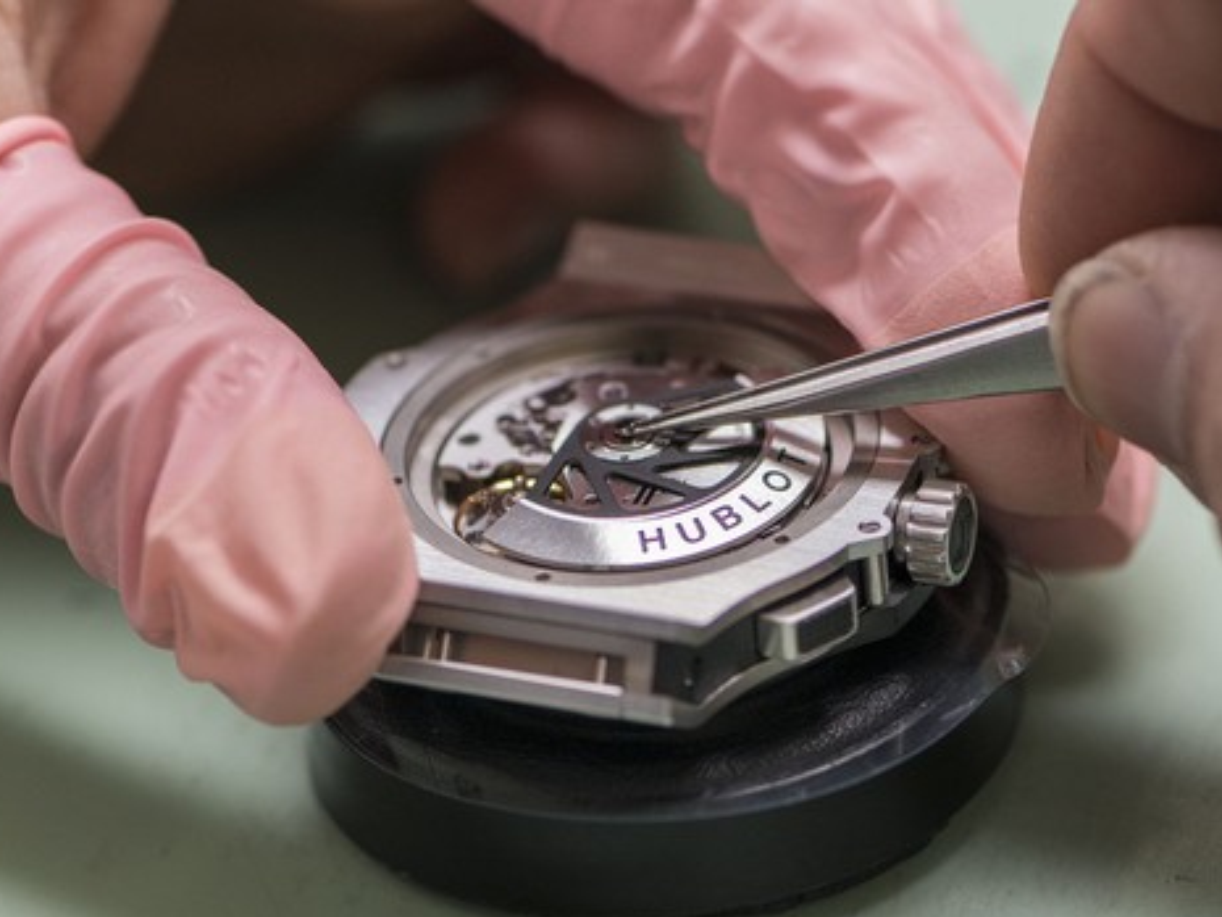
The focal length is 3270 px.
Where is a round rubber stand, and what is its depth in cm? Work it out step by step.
Pixel: (689, 789)
Endpoints: (348, 831), (1015, 721)
Span in the image = √((1015 − 348)² + (831 − 721)²) = 676 px
Real span ≈ 5.1 cm
Depth = focal length × real span / span in the image = 3270 × 5.1 / 676 = 24.7 cm
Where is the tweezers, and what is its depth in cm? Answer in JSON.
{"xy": [1023, 335], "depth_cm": 23.5}
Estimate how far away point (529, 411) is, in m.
0.271
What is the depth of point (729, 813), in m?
0.239
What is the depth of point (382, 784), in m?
0.246
